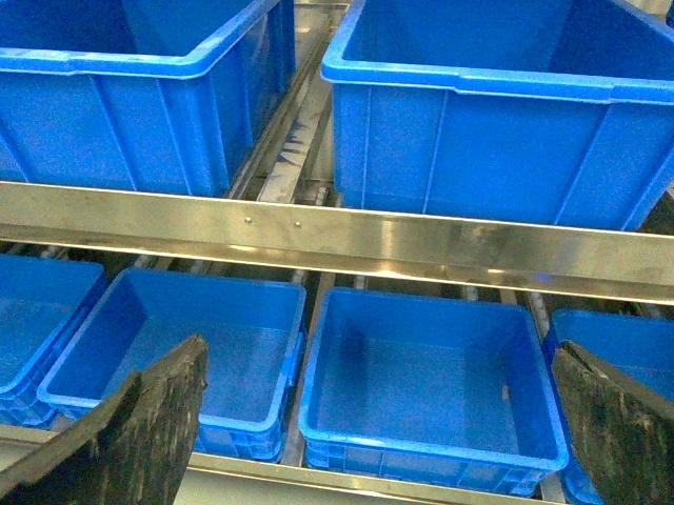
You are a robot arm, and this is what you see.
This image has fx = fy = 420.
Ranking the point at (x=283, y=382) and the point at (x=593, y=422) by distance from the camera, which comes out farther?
The point at (x=283, y=382).
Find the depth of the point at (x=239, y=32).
Approx. 46.1cm.
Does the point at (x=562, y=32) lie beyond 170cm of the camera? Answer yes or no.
No.
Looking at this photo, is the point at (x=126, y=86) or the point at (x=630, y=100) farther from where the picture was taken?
The point at (x=126, y=86).
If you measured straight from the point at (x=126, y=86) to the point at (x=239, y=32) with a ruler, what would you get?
Approx. 14.1cm.
